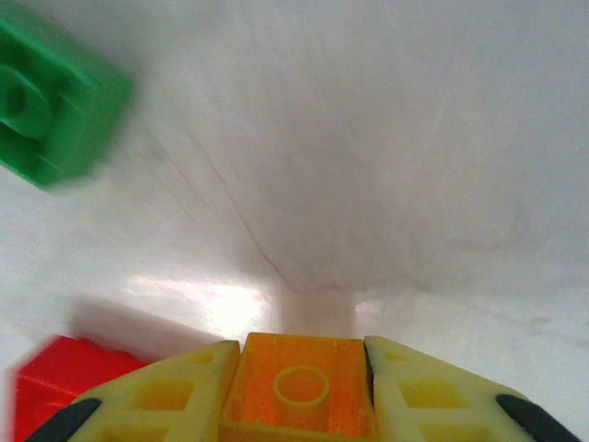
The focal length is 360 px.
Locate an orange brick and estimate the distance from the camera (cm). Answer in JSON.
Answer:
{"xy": [299, 381], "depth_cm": 8.2}

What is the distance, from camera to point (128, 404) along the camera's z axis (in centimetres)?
6.2

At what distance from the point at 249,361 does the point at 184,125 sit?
67 millimetres

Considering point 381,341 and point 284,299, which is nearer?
point 381,341

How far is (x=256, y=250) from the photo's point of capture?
0.113m

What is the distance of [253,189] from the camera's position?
0.350 feet

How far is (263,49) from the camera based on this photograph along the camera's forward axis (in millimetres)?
95

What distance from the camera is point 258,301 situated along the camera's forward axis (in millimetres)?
118

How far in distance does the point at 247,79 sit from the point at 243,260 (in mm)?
53

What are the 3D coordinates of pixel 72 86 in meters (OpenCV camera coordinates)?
(-0.050, -0.031, 0.082)

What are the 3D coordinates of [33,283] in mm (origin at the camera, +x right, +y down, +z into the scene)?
(-91, 21, 127)

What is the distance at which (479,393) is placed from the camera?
0.207ft

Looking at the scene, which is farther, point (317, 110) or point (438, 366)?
point (317, 110)

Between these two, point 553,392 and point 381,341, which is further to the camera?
point 553,392

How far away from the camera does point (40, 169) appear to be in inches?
3.49

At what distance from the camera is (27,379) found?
110 mm

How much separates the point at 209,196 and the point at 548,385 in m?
0.123

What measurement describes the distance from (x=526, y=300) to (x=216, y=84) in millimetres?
110
